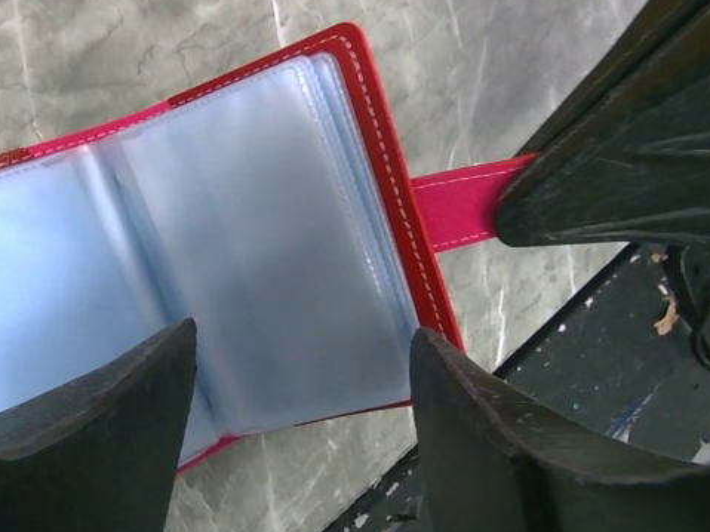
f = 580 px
Check: pixel x=184, y=387 nearer than 18 cm to camera? Write 1 for yes and 0 for no.

1

Is the distance from the camera to pixel x=274, y=454 greater than the distance to pixel x=27, y=228? Write 1 for yes and 0 for no.

1

Pixel x=320, y=307 from pixel x=280, y=225, distance? Use a full sentence.

The actual distance between pixel x=320, y=307 and pixel x=280, y=225 is close to 2.4 cm.

In three-dimensional space, how far apart are pixel x=27, y=228 and pixel x=274, y=454? Tell me briefly.

Pixel x=27, y=228 and pixel x=274, y=454 sit about 10.4 cm from each other.

How much distance lies between pixel x=184, y=387 and pixel x=269, y=100, point to point? Tell me briefly.

Pixel x=184, y=387 and pixel x=269, y=100 are 7.4 cm apart.

From this vantage point, how far off is pixel x=320, y=307? Use a full sentence.

Relative to the camera, pixel x=320, y=307 sits at a depth of 15.7 cm.

depth of pixel x=269, y=100
Use a full sentence.

As far as I can tell, pixel x=269, y=100 is 14.6 cm from the camera.

Quick one: depth of pixel x=280, y=225? Tell me briefly.

The camera is separated from pixel x=280, y=225 by 15.4 cm.

